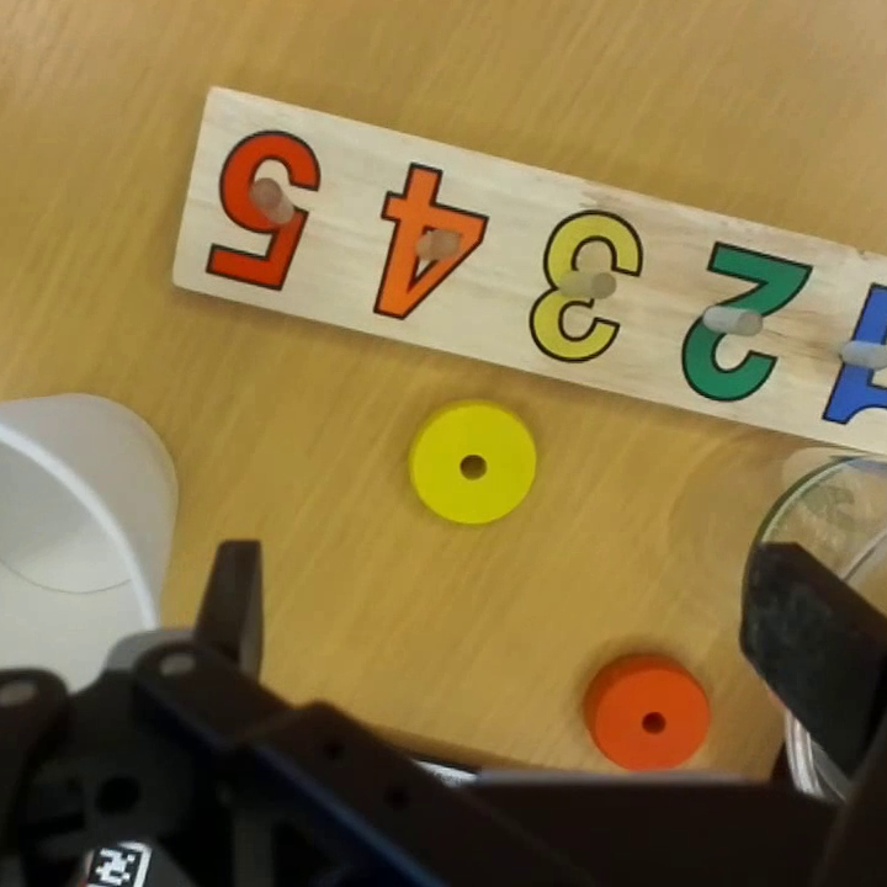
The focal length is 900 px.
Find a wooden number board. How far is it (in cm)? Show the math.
Pixel: (514, 290)
Edges: (543, 376), (590, 183)
Size in the image = √((590 - 543)² + (376 - 183)²) = 199 px
True size ≈ 5.3 cm
Distance from the camera = focal length × true size / size in the image = 900 × 5.3 / 199 = 24.0 cm
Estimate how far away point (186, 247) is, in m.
0.246
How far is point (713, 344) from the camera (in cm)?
25.3
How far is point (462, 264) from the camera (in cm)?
24.7
